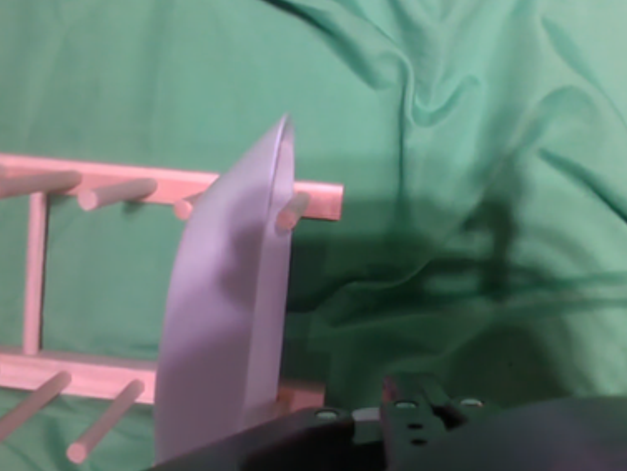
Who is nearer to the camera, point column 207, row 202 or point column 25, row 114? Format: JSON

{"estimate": "point column 207, row 202"}

